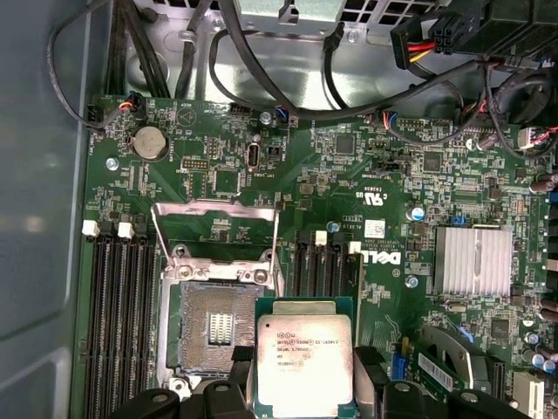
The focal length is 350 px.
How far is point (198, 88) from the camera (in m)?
0.23
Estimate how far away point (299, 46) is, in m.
0.24
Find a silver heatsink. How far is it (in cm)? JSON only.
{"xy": [473, 257], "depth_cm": 21.0}
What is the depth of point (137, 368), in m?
0.21
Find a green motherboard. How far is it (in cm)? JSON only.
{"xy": [380, 194], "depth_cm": 22.3}
